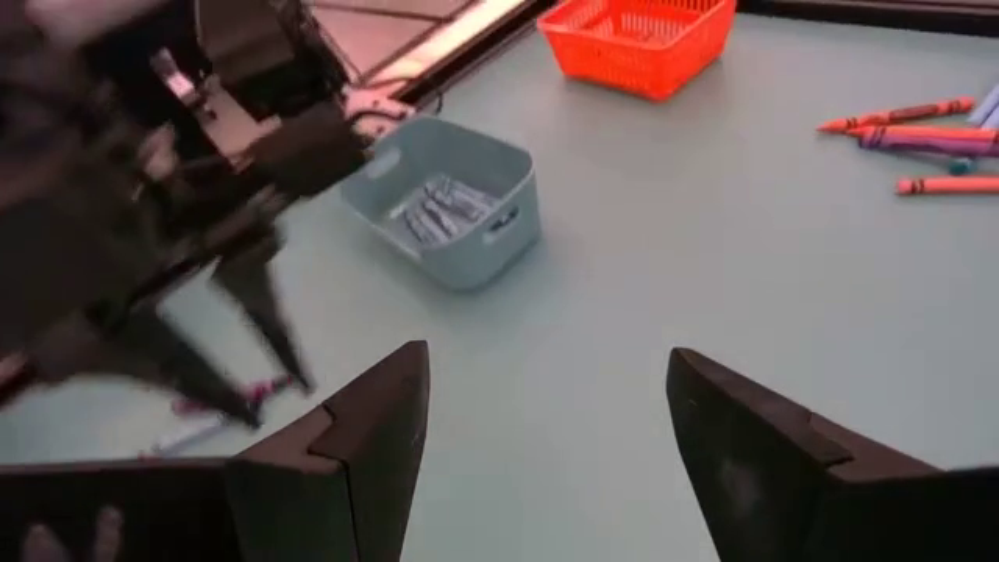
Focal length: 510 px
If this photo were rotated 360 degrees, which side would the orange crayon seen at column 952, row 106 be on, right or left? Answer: right
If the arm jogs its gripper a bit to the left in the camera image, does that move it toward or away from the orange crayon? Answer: away from
